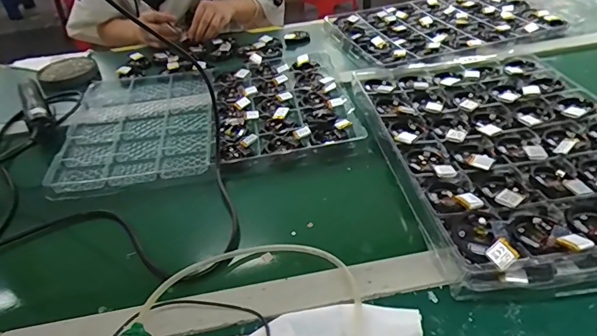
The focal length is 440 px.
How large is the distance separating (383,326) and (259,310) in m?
0.115

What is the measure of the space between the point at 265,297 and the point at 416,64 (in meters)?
0.517

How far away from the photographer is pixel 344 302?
1.362ft

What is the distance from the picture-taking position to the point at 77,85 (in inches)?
32.61

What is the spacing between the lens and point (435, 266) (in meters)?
0.437

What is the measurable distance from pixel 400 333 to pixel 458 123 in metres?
0.332

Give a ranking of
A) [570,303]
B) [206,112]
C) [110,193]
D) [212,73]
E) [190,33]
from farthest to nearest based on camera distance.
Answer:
[190,33] > [212,73] > [206,112] > [110,193] > [570,303]

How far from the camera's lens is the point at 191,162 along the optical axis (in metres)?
0.633

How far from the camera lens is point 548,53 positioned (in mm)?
816

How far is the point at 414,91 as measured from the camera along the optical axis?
0.680 meters

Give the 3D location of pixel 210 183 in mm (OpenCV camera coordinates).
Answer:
(-117, 21, 591)

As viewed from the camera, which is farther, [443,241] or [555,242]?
[443,241]

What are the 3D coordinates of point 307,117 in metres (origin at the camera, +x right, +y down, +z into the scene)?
(0.014, -0.077, 0.682)

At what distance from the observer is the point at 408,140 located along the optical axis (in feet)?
1.832

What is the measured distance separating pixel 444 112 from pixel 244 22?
0.665m

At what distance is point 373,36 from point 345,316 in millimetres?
659

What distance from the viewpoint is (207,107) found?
73.5 centimetres

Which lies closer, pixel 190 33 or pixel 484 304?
pixel 484 304

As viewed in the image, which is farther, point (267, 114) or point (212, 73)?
point (212, 73)

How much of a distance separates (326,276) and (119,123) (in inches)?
17.89

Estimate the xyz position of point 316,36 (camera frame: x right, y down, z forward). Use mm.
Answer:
(39, -289, 977)

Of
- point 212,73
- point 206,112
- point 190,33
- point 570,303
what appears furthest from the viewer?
point 190,33

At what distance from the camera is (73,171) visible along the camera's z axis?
61.9cm
